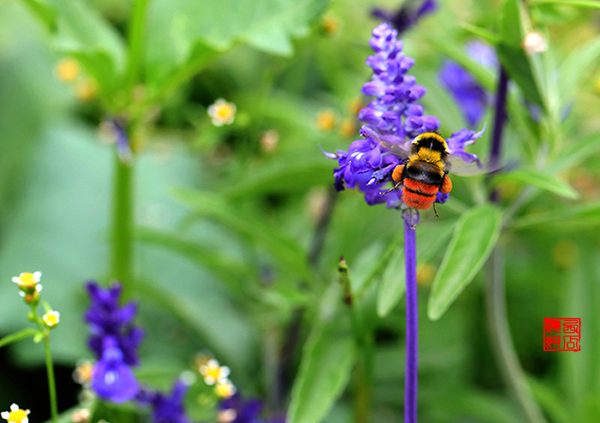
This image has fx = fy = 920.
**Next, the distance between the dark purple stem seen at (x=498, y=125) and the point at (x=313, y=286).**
0.067 m.

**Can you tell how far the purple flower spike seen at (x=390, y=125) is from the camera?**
0.186 m.

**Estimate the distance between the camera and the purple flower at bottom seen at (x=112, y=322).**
0.219 m.

